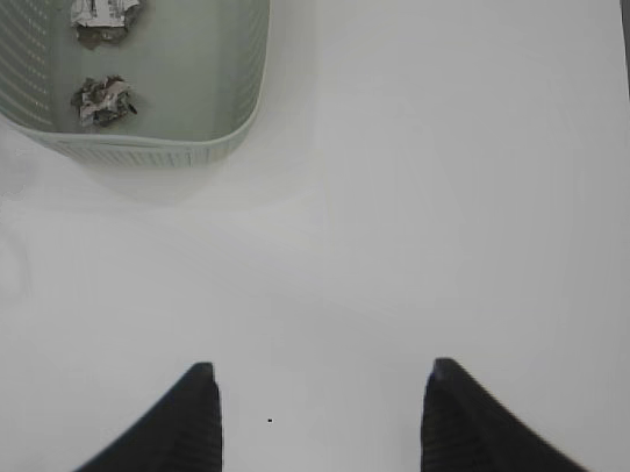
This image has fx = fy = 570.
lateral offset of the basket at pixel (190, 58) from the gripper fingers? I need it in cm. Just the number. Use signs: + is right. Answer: -9
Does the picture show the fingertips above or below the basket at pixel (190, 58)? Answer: below
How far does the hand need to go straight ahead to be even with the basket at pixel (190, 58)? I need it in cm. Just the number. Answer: 34
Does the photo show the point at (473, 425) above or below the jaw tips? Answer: below
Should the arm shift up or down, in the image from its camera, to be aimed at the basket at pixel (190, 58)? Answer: up
